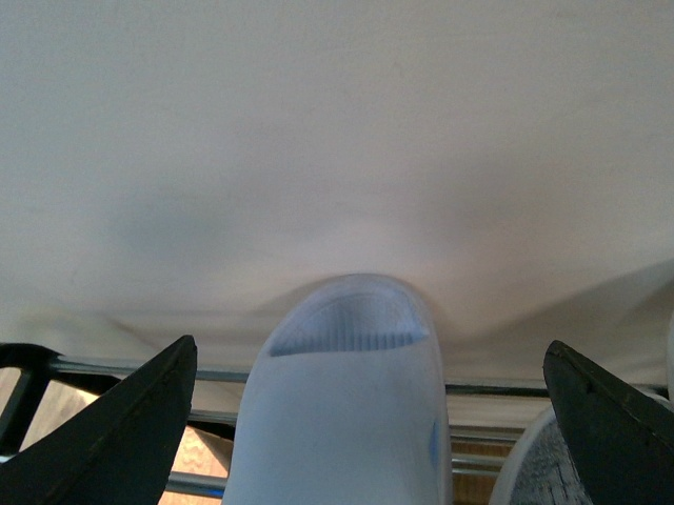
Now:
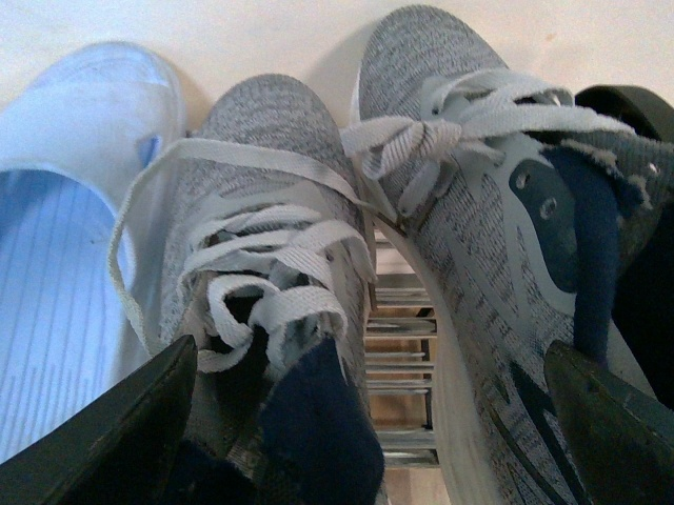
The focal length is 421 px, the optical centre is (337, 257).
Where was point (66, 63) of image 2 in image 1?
[324, 315]
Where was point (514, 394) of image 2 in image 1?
out of view
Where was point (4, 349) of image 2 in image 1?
out of view
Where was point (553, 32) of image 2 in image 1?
out of view
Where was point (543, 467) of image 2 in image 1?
out of view
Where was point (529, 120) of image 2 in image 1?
out of view
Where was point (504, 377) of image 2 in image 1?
out of view
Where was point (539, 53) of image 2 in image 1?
out of view
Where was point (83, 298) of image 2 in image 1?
out of view
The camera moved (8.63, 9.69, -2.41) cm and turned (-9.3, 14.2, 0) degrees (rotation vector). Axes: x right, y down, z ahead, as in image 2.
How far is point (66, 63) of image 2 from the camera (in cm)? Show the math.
In image 1: (324, 315)
Lens distortion: small
With the camera's turn undone = (324, 315) rotated by (9.3, -14.2, 0) degrees = (217, 247)
Parallax in y = 247 - 63 = 184 px
Pixels from centre = 247 - 257 = -10 px
Depth = (focal length * move down - pixels from centre * move ahead) / parallax = (421 * 9.69 - (-10) * (-2.41)) / 184 = (4079.49 - 24.1) / 184 = 4055.39 / 184 = 22.0 cm
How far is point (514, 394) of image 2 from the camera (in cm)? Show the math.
In image 1: out of view, so can't triangulate
Depth: about 11.6 cm
